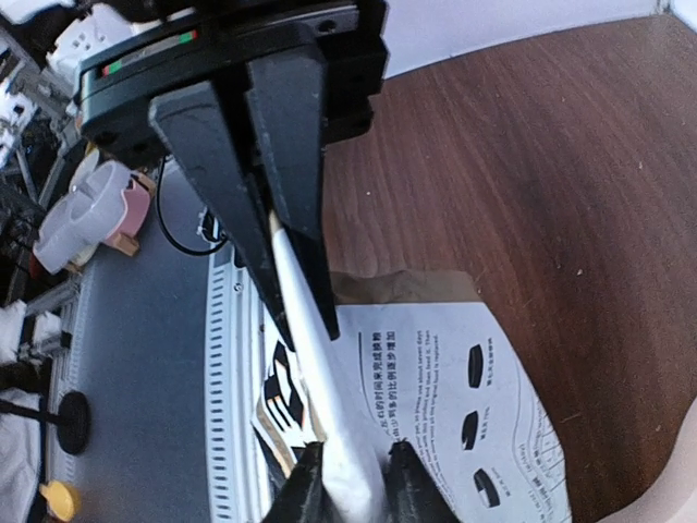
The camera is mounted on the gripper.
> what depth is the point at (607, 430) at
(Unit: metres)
0.233 metres
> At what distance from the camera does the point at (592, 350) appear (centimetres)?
26.6 centimetres
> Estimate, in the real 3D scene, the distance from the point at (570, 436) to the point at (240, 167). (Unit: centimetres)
30.9 centimetres
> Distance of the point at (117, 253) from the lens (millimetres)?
584 millimetres
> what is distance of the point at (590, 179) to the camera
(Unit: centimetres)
32.7 centimetres
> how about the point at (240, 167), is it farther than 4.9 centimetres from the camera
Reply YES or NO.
YES
